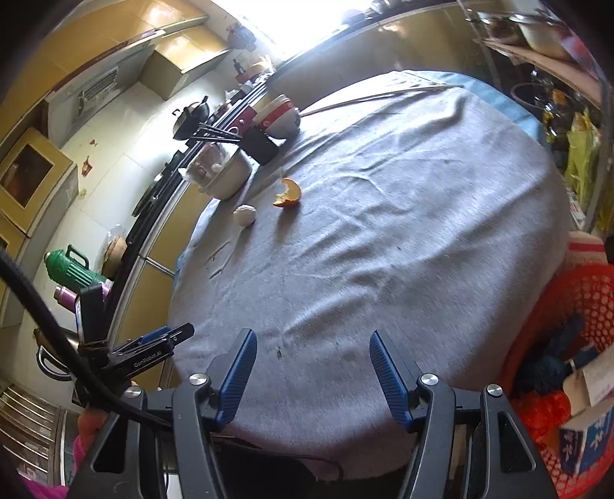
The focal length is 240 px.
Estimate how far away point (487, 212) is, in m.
0.162
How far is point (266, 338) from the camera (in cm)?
26.8
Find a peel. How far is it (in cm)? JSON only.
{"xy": [288, 194], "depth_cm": 36.6}
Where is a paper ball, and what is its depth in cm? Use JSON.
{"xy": [244, 215], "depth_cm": 42.1}
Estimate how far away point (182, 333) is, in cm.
25.4
